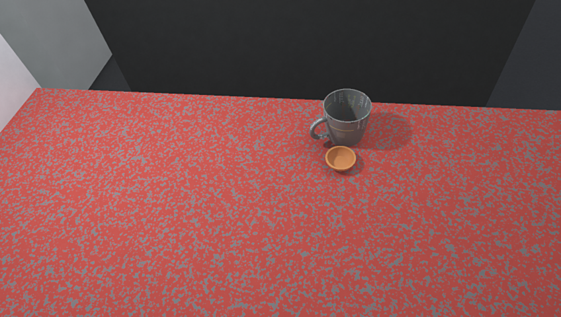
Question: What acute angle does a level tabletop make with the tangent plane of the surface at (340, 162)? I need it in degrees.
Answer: 0

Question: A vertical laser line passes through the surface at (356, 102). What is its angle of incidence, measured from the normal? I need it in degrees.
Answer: 85

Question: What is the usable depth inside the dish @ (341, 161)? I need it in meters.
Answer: 0.016

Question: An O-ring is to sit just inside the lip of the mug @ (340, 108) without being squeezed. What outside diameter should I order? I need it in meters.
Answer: 0.086

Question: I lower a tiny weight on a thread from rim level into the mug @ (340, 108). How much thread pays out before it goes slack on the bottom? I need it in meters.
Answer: 0.074

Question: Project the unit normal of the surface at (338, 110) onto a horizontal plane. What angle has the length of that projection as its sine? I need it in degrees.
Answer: 82

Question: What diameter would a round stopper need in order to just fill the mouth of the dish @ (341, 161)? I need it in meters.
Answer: 0.049

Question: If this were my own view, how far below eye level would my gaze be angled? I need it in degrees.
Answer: 51

